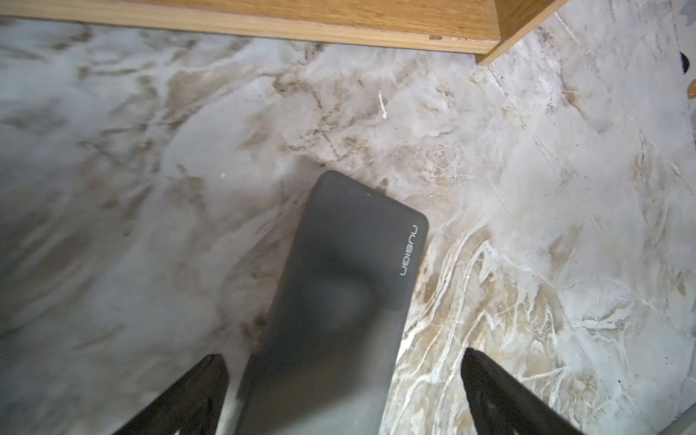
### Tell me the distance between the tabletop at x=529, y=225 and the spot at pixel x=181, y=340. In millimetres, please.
255 millimetres

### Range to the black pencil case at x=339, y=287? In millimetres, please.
117 millimetres

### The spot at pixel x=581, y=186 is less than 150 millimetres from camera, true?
No

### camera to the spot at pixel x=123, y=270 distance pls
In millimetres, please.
108 millimetres

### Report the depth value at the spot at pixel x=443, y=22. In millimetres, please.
164 millimetres

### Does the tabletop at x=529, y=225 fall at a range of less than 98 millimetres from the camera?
No

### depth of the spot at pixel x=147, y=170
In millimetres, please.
115 millimetres

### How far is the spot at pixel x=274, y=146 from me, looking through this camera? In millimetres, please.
138 millimetres

